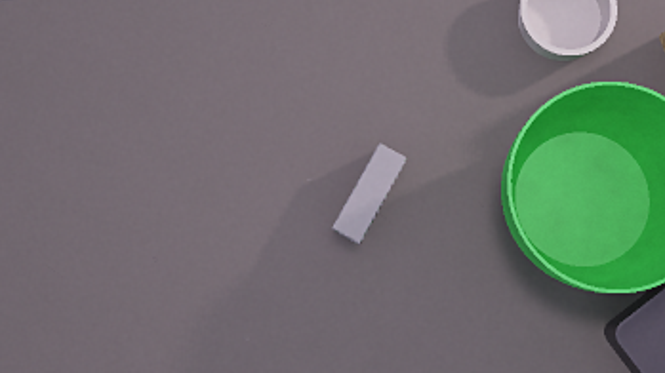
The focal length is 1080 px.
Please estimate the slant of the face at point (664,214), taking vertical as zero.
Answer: 19°
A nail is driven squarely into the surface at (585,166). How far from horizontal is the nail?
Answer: 90°
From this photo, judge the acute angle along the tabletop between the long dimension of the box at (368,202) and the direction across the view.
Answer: 61°
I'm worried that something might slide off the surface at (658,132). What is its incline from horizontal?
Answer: 81°
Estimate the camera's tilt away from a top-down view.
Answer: 6°
